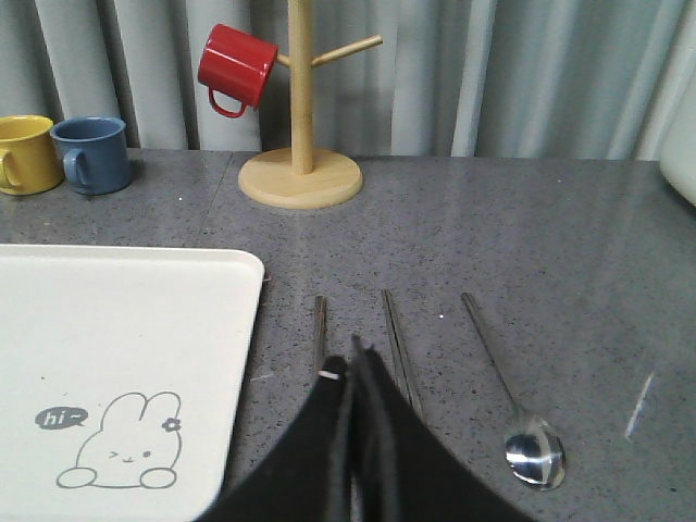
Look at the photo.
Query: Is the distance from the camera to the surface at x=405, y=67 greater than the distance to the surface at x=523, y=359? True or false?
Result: true
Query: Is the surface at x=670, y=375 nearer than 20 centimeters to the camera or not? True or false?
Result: false
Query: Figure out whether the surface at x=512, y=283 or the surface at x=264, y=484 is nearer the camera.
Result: surface at x=264, y=484
